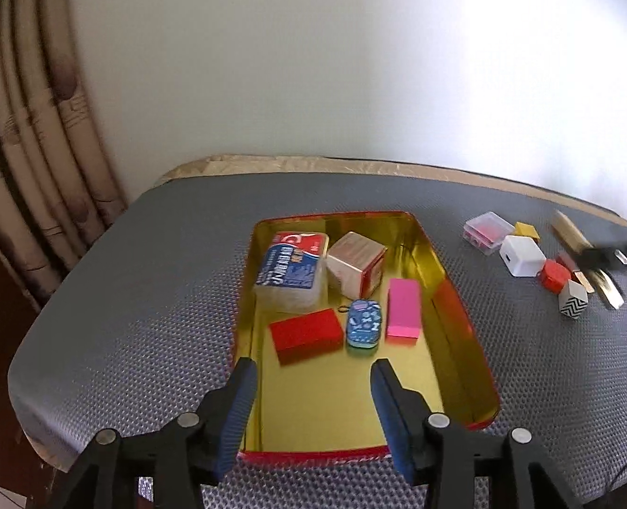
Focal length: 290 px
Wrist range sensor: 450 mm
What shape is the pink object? A rectangular block
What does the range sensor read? 450 mm
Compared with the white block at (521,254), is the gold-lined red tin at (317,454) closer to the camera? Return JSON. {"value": true}
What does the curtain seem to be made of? It seems to be made of fabric.
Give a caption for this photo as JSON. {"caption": "A robot gripper over a gold tray holding small objects on a grey table"}
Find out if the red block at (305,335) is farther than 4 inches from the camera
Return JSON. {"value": true}
